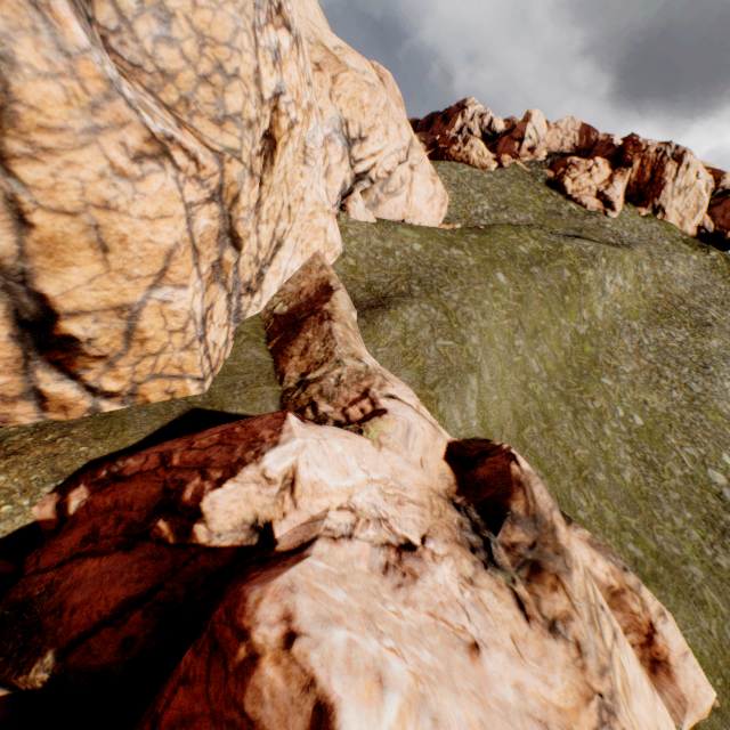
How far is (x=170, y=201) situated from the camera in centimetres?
990

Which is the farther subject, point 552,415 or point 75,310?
point 552,415

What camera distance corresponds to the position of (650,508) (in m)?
21.0

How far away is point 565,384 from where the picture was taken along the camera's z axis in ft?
85.9

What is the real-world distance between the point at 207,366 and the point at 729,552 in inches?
1133

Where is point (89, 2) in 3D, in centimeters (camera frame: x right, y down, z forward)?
(-603, -793, 800)

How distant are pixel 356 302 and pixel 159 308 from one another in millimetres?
11411

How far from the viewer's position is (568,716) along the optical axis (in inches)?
338

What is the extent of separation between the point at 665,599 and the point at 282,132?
2549 centimetres

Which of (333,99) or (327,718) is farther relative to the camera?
(333,99)

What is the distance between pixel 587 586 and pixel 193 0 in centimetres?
2066

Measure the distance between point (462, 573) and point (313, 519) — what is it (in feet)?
16.0

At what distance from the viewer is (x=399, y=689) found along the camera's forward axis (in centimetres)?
540

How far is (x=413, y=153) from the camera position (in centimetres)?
2966

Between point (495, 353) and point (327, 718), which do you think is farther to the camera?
point (495, 353)

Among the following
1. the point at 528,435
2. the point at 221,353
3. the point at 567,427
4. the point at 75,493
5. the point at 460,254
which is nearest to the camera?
the point at 75,493

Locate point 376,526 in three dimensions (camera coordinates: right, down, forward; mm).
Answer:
(339, 4564, 10320)

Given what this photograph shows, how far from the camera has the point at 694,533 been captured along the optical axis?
20484 mm

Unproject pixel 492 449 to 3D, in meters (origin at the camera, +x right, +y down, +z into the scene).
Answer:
(5.60, 3.74, 16.06)

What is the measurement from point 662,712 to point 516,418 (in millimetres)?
12436

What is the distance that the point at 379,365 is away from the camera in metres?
18.1

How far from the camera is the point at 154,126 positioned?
29.9 ft

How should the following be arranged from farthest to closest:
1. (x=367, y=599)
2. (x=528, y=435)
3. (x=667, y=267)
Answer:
(x=667, y=267) → (x=528, y=435) → (x=367, y=599)
